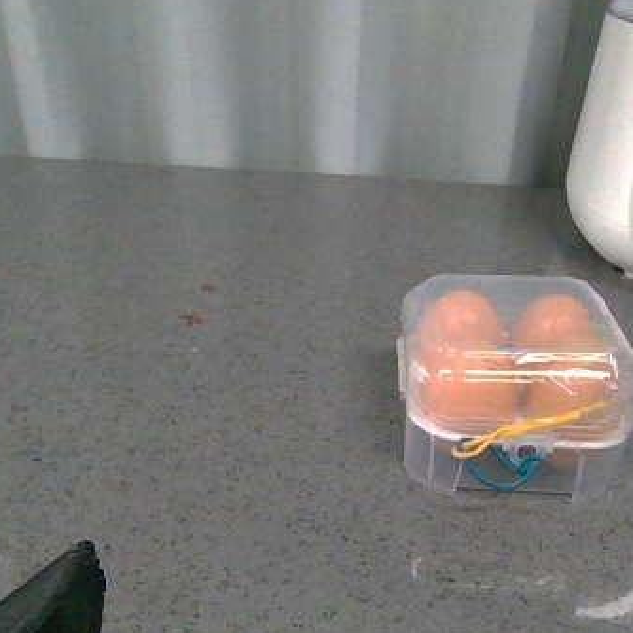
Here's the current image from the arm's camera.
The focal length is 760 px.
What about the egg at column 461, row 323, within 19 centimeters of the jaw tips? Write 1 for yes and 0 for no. 0
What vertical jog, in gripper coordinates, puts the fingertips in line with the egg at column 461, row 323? 7.0 centimeters down
